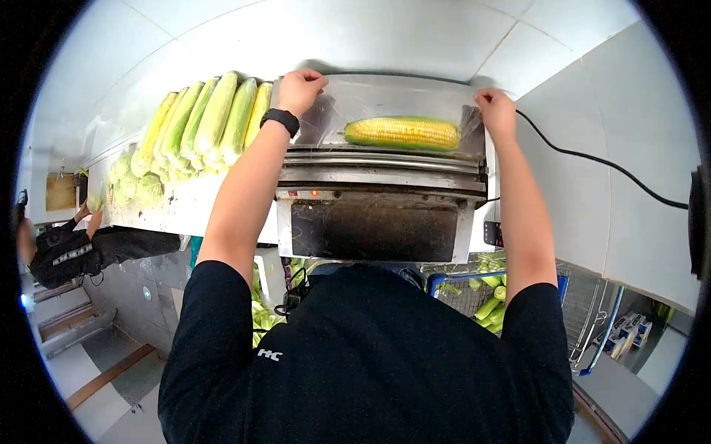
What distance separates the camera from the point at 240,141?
425 millimetres

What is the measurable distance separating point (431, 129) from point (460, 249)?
0.300 m

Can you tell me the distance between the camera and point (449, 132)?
1.250ft

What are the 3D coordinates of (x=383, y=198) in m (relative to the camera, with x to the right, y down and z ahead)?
(0.053, -0.054, 0.504)

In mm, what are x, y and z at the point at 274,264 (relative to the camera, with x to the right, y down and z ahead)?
(-525, 259, 1307)

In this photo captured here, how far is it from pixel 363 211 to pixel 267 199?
0.780 feet

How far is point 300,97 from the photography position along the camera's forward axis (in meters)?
0.333

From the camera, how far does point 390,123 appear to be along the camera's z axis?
38.7 centimetres

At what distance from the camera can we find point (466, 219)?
50.3 cm

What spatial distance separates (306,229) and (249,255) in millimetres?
234

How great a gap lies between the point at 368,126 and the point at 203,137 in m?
0.338

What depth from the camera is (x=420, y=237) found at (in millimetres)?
514

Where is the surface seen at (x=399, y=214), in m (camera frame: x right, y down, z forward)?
(0.090, -0.018, 0.508)

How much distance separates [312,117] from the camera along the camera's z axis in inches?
18.41

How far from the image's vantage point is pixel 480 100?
0.361 metres

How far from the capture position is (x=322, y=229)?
0.514 metres

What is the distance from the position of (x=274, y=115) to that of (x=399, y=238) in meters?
0.367

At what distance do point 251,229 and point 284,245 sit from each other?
0.258 metres
